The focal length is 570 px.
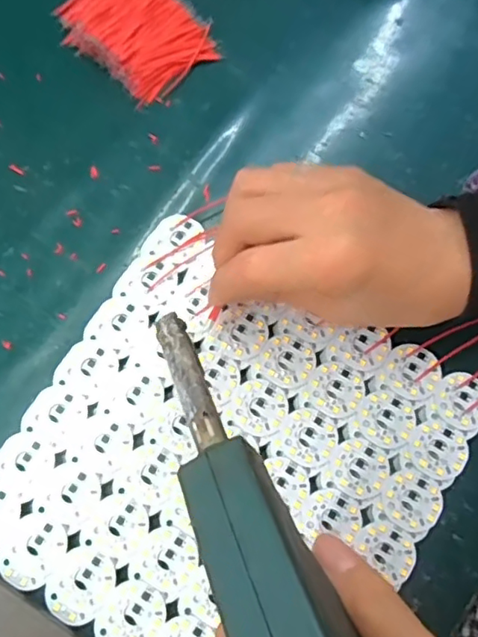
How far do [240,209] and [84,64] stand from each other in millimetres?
195

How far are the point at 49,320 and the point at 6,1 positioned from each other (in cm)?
23.9

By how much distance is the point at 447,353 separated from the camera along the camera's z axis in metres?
0.326

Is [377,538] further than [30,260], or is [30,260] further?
[30,260]

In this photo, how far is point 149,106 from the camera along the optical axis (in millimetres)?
378

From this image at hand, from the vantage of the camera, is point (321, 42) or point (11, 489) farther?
point (321, 42)

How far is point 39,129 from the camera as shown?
1.216ft

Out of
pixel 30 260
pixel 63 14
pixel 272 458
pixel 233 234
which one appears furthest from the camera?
pixel 63 14

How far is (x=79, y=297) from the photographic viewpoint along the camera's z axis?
339mm

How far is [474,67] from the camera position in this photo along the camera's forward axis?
39.3 centimetres

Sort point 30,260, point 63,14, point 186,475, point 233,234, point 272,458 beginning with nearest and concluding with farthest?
point 186,475 < point 233,234 < point 272,458 < point 30,260 < point 63,14

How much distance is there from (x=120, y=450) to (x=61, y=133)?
0.690 feet

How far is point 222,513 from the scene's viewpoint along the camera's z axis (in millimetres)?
180

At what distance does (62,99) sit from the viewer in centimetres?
37.8

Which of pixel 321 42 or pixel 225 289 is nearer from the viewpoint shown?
pixel 225 289

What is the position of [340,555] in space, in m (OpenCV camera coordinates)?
(0.038, 0.089, 0.215)

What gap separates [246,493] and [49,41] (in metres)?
0.349

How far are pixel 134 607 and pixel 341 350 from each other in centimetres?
17.5

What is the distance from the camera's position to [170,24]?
385 millimetres

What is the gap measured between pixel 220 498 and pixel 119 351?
157 millimetres

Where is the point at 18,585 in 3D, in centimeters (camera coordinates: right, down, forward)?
(-11.4, 13.7, 28.3)

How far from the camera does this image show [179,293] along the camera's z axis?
33.4 centimetres

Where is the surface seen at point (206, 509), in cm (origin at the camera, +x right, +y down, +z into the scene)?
(-1.1, 6.2, 18.3)
